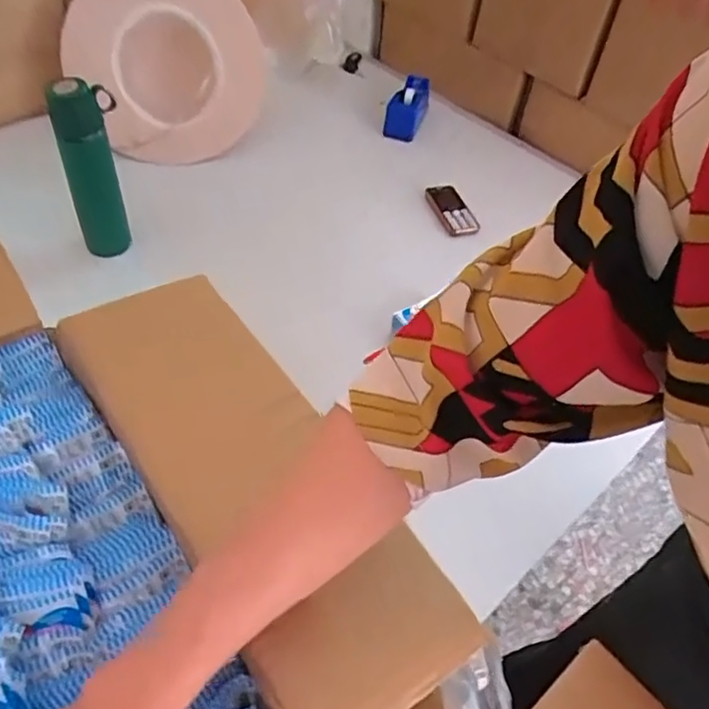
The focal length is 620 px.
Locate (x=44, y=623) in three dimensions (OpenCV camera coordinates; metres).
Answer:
(-0.198, 0.173, 0.397)

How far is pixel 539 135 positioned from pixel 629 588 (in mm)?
1063

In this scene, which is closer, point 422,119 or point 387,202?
point 422,119

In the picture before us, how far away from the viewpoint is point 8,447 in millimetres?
440

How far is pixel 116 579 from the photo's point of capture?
0.420 m

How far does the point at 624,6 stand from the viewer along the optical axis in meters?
1.091

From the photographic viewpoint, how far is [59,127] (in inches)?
33.84

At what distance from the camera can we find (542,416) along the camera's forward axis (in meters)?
0.289

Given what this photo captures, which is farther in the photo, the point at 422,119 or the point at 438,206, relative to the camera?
the point at 422,119

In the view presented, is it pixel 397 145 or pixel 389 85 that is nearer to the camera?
pixel 397 145

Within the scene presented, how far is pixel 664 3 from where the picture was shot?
1088 millimetres

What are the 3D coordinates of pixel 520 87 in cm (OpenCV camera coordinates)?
(38.0, -61.0, 141.6)

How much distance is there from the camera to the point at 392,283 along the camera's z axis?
5.927ft

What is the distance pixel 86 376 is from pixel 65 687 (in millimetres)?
223

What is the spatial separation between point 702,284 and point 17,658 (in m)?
0.426

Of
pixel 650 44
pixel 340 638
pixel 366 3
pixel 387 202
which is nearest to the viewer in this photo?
pixel 340 638

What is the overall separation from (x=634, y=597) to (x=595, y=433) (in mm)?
461

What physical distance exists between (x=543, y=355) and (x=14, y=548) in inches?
14.75

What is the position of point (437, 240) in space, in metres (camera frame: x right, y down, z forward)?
(0.245, -0.338, 1.836)

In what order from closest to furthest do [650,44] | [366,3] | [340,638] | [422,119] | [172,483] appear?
[340,638] → [172,483] → [650,44] → [422,119] → [366,3]

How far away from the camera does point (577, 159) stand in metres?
1.376

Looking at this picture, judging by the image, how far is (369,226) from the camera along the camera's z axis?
168.2cm

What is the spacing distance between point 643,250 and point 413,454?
0.459 ft
